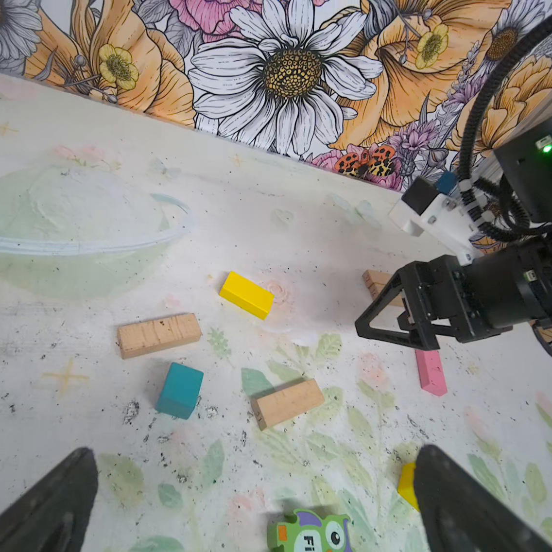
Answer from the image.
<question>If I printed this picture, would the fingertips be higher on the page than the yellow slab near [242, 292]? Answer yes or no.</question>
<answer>no</answer>
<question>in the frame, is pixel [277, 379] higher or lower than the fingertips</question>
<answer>higher</answer>
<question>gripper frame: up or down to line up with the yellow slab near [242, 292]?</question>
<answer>down</answer>
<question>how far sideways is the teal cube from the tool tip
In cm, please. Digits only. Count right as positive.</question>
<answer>-6.3</answer>
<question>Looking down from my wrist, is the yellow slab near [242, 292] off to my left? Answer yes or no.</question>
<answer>yes</answer>
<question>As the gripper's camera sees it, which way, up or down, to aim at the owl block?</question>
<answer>down</answer>
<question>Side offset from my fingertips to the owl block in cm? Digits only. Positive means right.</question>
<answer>+4.2</answer>
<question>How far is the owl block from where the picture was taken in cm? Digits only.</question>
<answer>25.5</answer>
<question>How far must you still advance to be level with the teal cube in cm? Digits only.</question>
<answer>13.7</answer>
